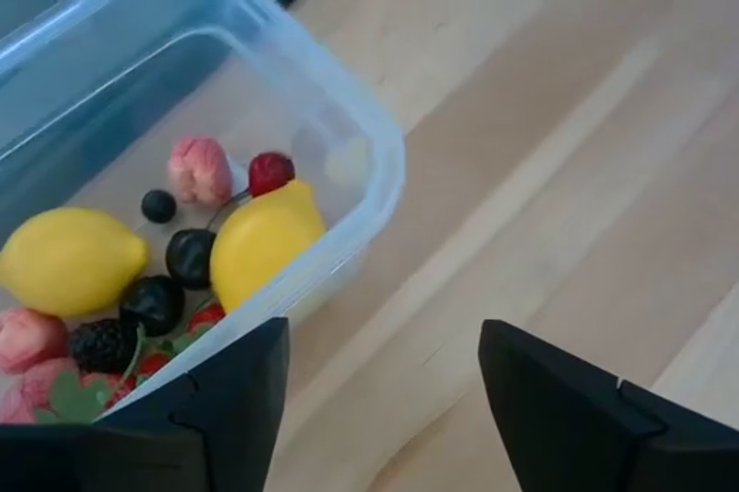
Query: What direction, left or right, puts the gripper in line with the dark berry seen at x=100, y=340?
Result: left
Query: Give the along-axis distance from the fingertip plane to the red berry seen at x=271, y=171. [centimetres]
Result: about 9.5 centimetres
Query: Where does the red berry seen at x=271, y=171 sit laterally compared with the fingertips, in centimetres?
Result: left: 3.7 centimetres
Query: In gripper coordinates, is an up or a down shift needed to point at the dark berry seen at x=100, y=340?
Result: down
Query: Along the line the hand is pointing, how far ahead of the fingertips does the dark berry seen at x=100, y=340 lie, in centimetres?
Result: about 6.0 centimetres
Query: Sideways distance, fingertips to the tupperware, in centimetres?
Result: left: 14.7 centimetres
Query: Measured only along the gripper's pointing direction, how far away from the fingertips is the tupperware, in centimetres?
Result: about 14.8 centimetres
